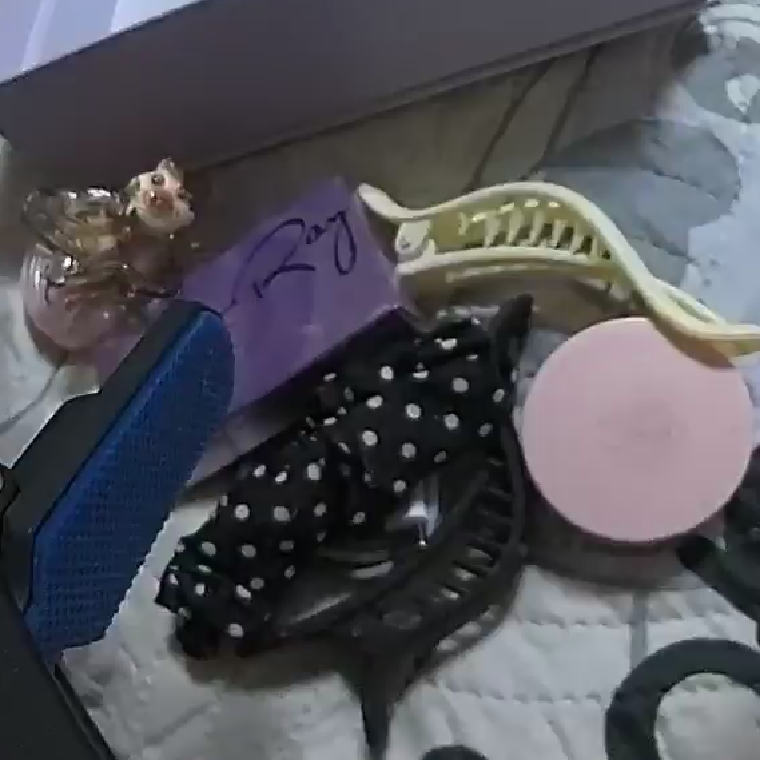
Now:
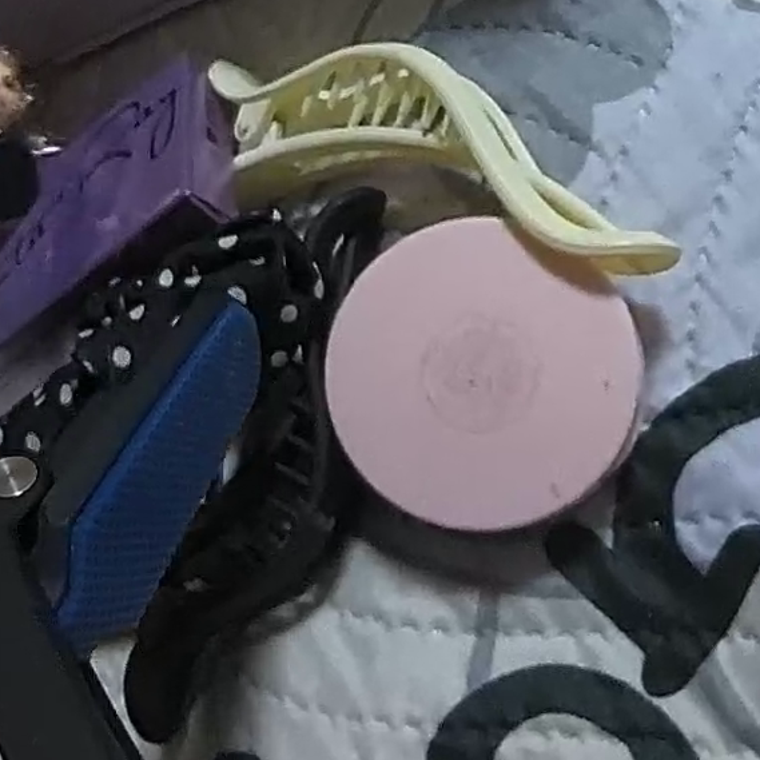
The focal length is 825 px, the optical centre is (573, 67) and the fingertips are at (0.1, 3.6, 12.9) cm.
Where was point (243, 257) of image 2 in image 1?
[460, 354]
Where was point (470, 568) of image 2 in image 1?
[624, 576]
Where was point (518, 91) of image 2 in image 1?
[628, 217]
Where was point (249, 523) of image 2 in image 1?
[459, 559]
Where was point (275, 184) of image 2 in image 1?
[430, 289]
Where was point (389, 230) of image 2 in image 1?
[536, 326]
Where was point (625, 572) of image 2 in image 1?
[737, 566]
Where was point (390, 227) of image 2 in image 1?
[536, 324]
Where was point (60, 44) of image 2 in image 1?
[182, 156]
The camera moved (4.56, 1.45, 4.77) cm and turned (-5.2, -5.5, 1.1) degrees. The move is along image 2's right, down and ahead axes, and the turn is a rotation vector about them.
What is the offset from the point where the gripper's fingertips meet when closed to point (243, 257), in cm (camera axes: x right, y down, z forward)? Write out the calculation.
Match in image 1: (460, 354)
Lens distortion: significant, but it mostly cancels in the depth
Corrected for the turn = (460, 354) rotated by (5.2, 5.5, -1.1) degrees = (546, 272)
Disparity in x = 546 - 243 = 303 px
Pixels from centre = 546 - 573 = -27 px
Depth = (focal length · move right - pixels from centre · move ahead) / disparity = (825 · 4.56 - (-27) · 4.77) / 303 = (3762 - (-128.79)) / 303 = 3890.79 / 303 = 12.8 cm
Right of the camera ≈ -5.5 cm
Down from the camera ≈ 3.2 cm
Offset = (right, down, depth) - fingertips = (-5.5, 3.2, 12.8) - (0.1, 3.6, 12.9) = (-5.6, -0.4, -0.1) cm
Would the fingertips close on that exact spot? no
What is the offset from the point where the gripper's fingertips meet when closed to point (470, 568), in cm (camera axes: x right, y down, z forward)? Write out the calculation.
Match in image 1: (624, 576)
Lens distortion: too large to triangulate
Depth ≈ 11.8 cm
Right of the camera ≈ -1.7 cm
Down from the camera ≈ 8.3 cm
Offset = (right, down, depth) - fingertips = (-1.7, 8.3, 11.8) - (0.1, 3.6, 12.9) = (-1.8, 4.7, -1.1) cm
Would the fingertips close on that exact spot? no
